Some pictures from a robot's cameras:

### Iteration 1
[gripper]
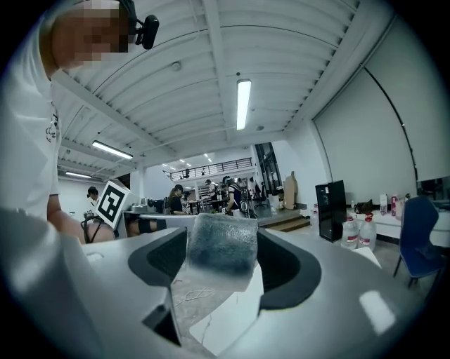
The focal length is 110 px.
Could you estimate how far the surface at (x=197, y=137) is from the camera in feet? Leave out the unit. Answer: 10.0
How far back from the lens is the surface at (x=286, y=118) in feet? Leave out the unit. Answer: 8.4
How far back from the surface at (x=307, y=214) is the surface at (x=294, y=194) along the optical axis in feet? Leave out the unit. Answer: 2.1

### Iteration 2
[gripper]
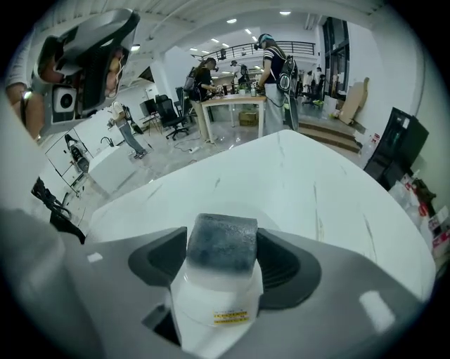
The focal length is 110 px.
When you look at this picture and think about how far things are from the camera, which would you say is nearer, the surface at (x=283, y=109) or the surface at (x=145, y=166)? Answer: surface at (x=283, y=109)
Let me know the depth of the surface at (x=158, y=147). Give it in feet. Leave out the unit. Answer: 8.3
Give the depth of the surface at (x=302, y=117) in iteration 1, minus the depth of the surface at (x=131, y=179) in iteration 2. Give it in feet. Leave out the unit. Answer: 1.3
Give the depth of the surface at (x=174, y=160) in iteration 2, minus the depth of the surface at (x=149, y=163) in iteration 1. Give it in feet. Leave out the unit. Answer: -5.8
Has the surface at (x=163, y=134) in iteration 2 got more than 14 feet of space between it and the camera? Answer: no
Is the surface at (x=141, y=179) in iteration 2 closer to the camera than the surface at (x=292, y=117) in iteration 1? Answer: yes
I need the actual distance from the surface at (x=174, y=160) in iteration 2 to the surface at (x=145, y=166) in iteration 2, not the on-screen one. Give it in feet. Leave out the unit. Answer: 2.4
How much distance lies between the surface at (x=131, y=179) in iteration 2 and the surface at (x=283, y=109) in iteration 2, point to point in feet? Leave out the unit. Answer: 9.4
